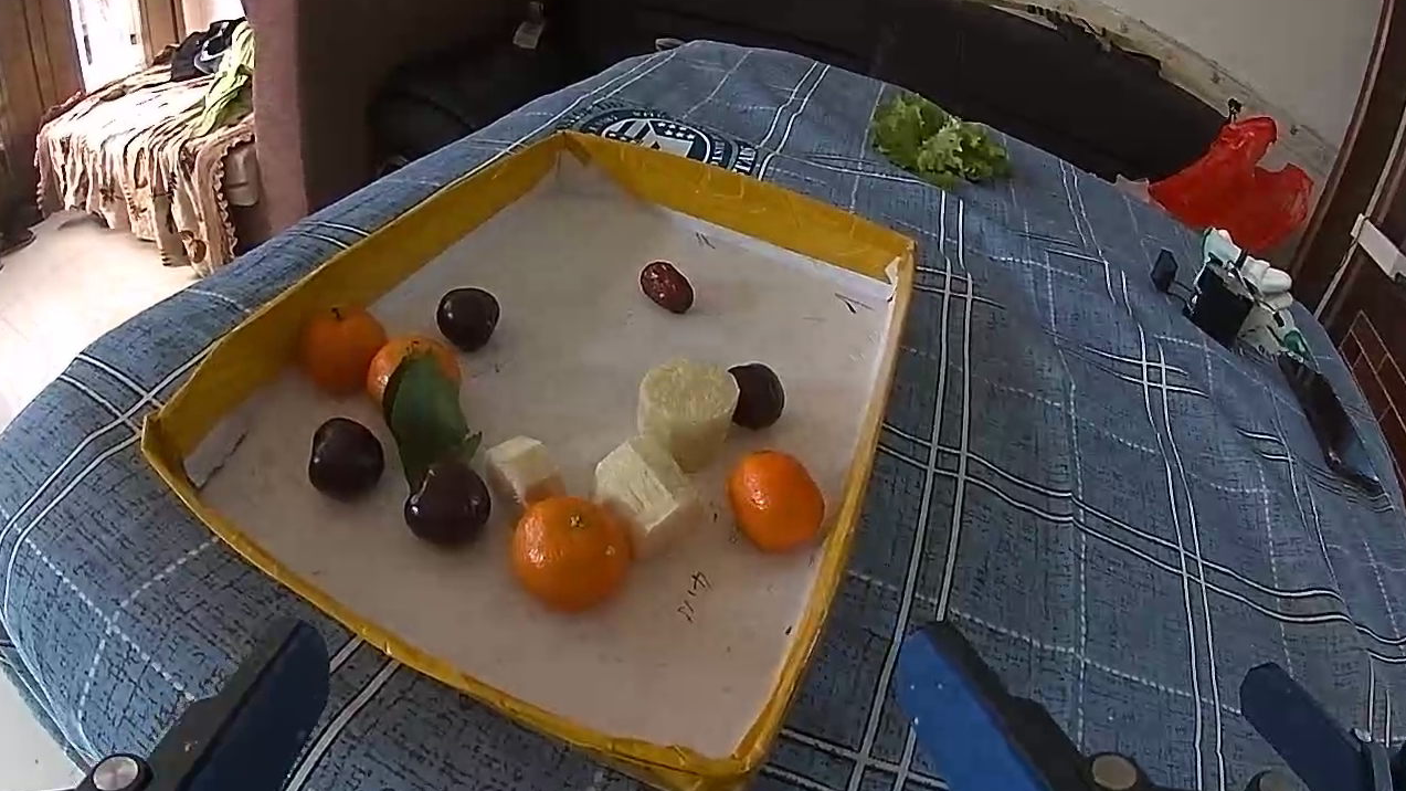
width of one of the round orange tangerines ... 3.8cm
